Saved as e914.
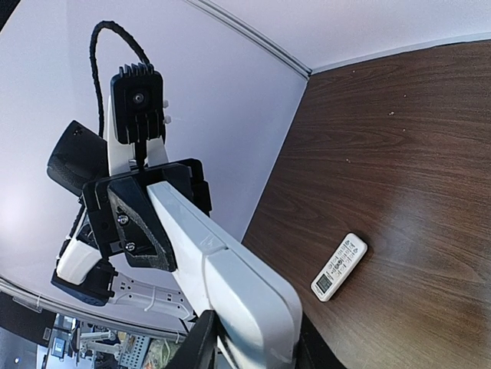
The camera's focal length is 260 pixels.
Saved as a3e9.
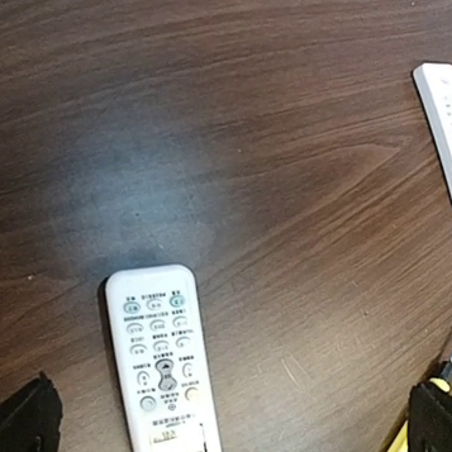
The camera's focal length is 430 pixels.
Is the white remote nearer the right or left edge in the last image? left
